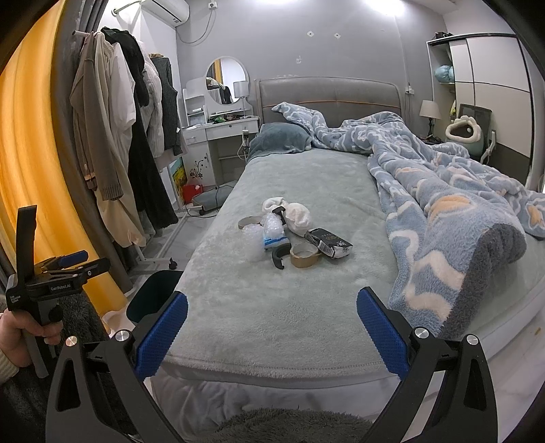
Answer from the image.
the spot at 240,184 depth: 77.5 cm
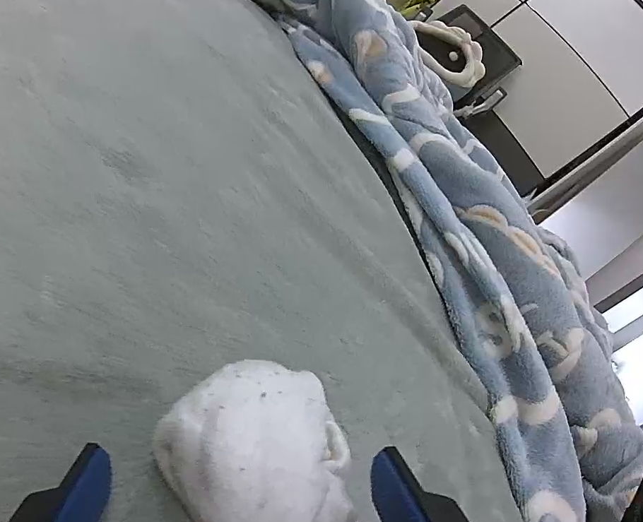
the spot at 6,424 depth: 9.0 cm
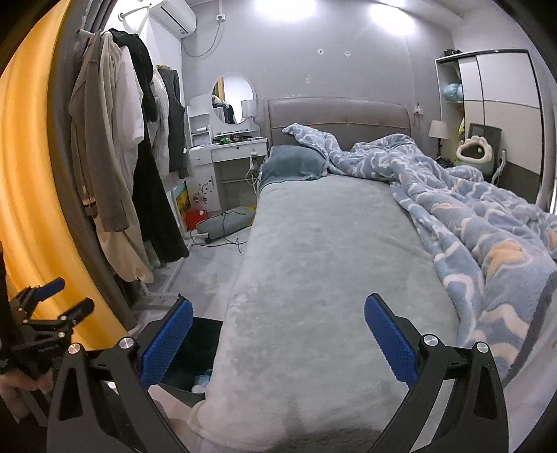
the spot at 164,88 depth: 82.1 cm
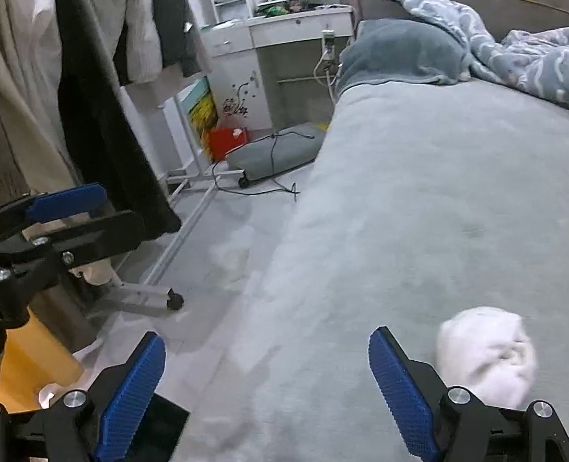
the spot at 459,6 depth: 91.2 cm
